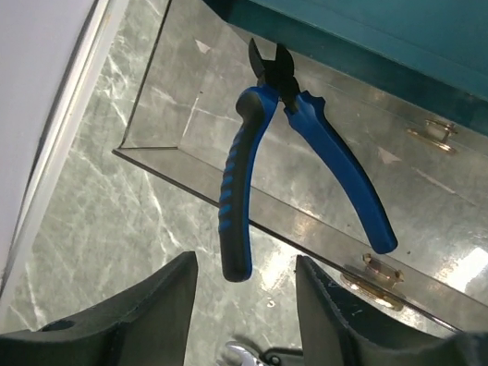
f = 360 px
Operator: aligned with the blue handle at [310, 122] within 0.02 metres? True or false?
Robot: false
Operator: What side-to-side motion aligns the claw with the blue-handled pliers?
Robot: right by 0.004 metres
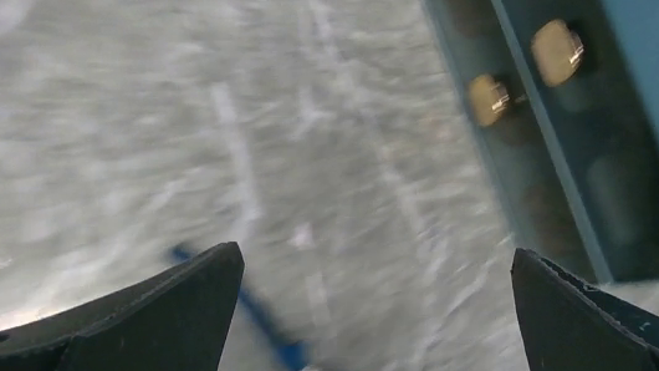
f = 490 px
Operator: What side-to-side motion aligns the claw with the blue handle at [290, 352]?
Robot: left by 0.061 metres
